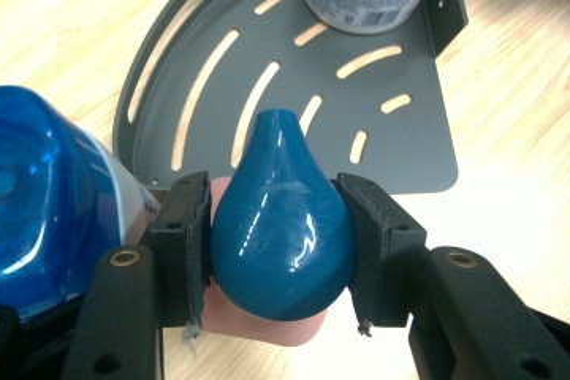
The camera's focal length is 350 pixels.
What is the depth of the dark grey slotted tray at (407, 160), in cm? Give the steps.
Actual size ≈ 22.1 cm
Edges: (123, 92), (442, 96)
Apparent size = √((442 − 123)² + (96 − 92)²) = 319 px
Distance from the camera = focal length × actual size / apparent size = 350 × 22.1 / 319 = 24.2 cm
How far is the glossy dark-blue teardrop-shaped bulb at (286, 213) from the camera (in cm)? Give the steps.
Actual size ≈ 3.8 cm
Edges: (210, 256), (333, 188)
Apparent size = √((333 − 210)² + (256 − 188)²) = 141 px
Distance from the camera = focal length × actual size / apparent size = 350 × 3.8 / 141 = 9.4 cm
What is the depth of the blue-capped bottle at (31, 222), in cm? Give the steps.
Actual size ≈ 3.9 cm
Edges: (31, 92), (31, 315)
Apparent size = 315 − 92 = 223 px
Distance from the camera = focal length × actual size / apparent size = 350 × 3.9 / 223 = 6.1 cm
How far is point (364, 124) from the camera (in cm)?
24.2
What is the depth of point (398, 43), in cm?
25.8
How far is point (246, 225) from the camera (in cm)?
8.8
